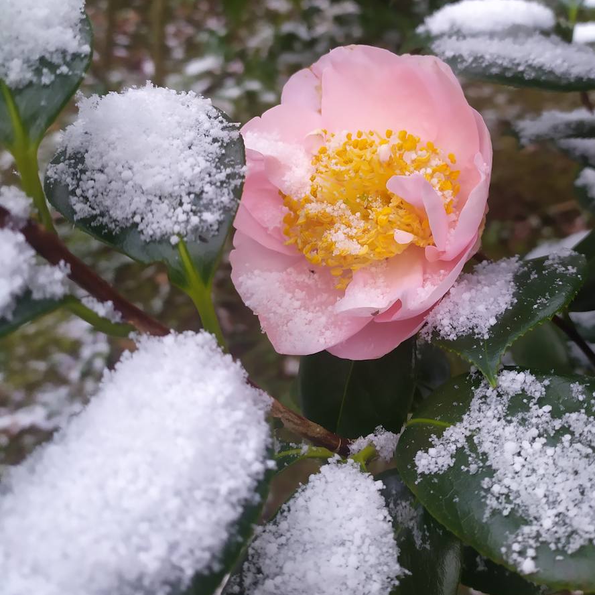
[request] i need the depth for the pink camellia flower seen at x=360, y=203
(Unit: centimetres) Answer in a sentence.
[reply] The distance from the camera to the pink camellia flower seen at x=360, y=203 is 22.5 centimetres.
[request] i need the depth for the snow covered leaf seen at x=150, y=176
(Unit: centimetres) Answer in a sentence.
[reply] The distance from the camera to the snow covered leaf seen at x=150, y=176 is 19.3 centimetres.
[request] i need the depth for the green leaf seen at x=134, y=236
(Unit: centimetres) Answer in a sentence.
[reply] The distance from the camera to the green leaf seen at x=134, y=236 is 18.8 centimetres.
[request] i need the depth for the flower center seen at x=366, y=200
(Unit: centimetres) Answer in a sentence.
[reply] The distance from the camera to the flower center seen at x=366, y=200 is 22.6 centimetres.
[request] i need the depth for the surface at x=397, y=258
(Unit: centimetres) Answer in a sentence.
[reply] The distance from the camera to the surface at x=397, y=258 is 22.1 centimetres.
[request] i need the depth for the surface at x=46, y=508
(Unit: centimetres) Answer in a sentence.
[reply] The distance from the camera to the surface at x=46, y=508 is 15.8 centimetres.
